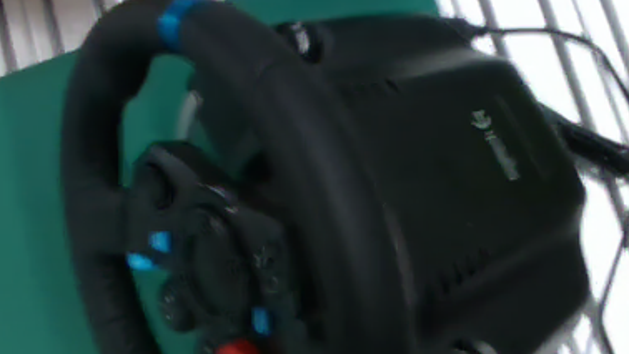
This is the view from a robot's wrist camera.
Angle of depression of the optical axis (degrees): 76
